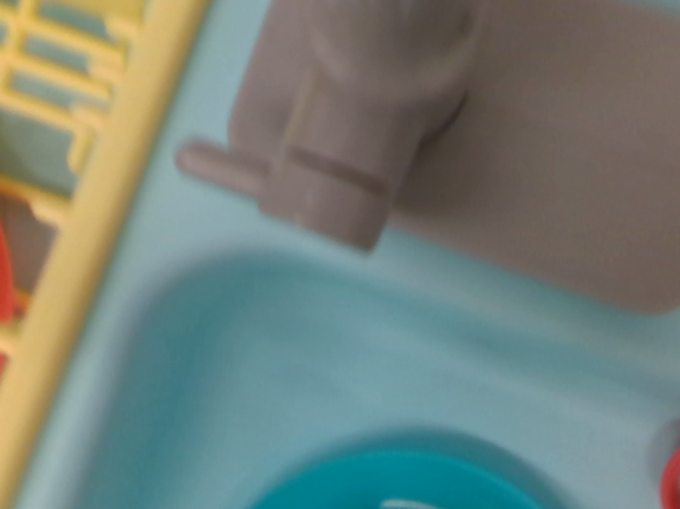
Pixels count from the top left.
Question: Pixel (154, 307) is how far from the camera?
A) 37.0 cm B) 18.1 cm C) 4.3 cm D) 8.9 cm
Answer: B

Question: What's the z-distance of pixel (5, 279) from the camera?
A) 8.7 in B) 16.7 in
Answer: A

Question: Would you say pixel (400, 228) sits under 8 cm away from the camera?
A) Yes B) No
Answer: B

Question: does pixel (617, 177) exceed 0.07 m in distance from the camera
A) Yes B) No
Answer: A

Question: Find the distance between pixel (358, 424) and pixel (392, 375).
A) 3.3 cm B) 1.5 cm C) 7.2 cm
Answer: B

